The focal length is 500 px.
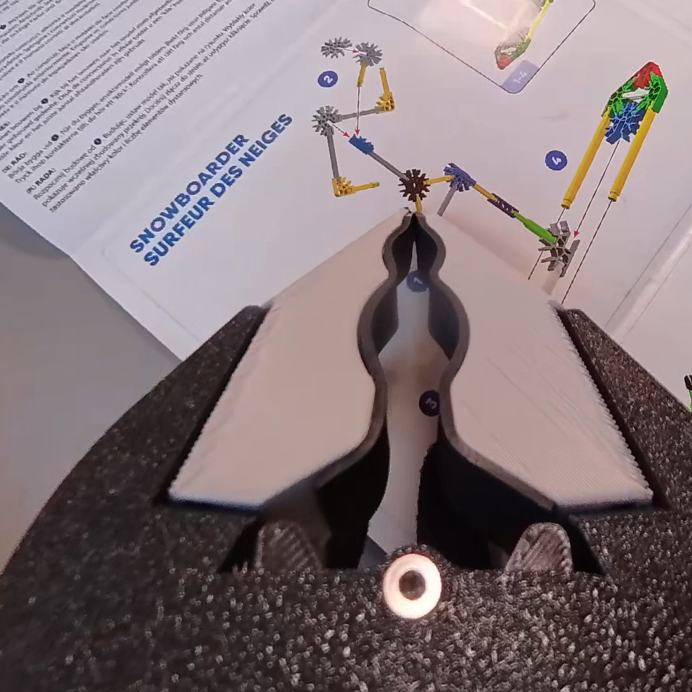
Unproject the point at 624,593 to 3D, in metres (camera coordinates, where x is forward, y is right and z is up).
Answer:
(0.053, 0.029, -0.025)

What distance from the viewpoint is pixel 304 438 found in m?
0.076

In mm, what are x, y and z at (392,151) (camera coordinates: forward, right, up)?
(156, 16, 65)

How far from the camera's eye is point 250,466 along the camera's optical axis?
0.074 metres

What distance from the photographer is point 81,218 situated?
6.71 inches

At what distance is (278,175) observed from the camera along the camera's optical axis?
161 mm

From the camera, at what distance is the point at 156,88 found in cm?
17.3

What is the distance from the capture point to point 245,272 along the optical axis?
6.23 inches

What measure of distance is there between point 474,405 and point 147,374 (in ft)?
0.365

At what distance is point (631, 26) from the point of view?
0.147m

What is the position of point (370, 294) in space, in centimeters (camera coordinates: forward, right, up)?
(10.0, 0.6, 1.1)

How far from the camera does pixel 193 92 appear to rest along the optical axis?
0.561 ft

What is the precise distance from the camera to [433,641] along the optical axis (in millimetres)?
53
